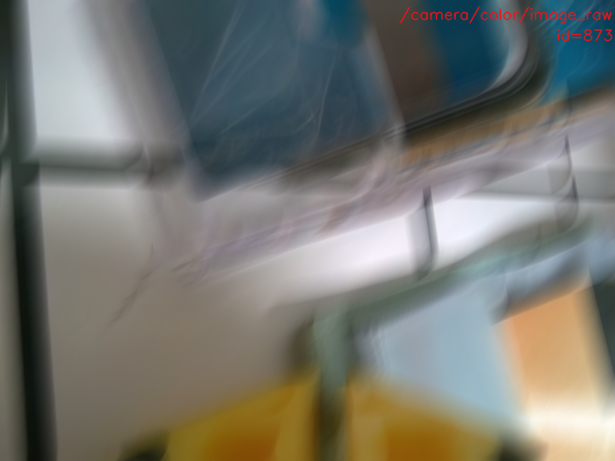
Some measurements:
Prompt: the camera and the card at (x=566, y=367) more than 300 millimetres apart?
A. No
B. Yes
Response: A

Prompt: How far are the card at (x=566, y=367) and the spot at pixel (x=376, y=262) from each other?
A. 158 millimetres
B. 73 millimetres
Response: B

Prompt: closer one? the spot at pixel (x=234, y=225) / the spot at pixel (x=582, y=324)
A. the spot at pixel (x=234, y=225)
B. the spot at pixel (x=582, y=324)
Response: A

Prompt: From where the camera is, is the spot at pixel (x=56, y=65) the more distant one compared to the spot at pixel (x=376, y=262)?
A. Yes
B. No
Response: B

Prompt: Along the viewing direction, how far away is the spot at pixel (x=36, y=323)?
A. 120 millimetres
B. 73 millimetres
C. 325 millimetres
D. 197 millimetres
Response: B

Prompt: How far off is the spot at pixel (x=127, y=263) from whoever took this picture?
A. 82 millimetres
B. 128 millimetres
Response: A

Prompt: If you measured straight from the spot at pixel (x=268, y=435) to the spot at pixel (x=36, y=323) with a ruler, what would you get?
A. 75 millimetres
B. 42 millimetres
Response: B

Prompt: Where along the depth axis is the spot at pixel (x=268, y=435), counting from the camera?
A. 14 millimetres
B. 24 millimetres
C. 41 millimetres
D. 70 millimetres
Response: D

